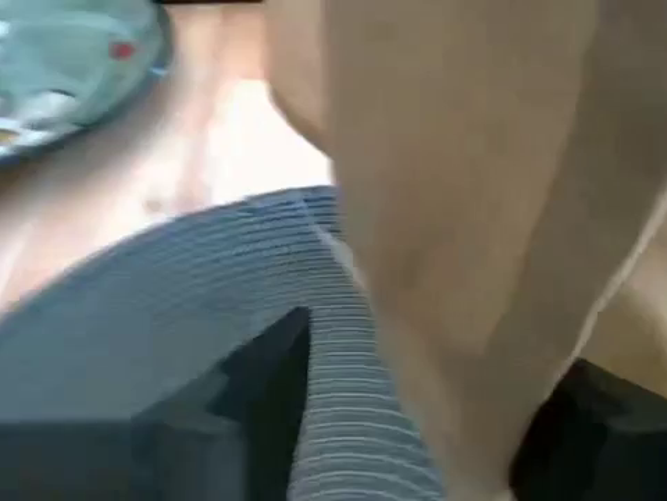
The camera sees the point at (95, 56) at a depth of 31.3 cm.
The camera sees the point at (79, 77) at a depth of 29.7 cm.
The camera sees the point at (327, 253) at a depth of 20.7 cm.
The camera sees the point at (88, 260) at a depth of 20.9 cm.
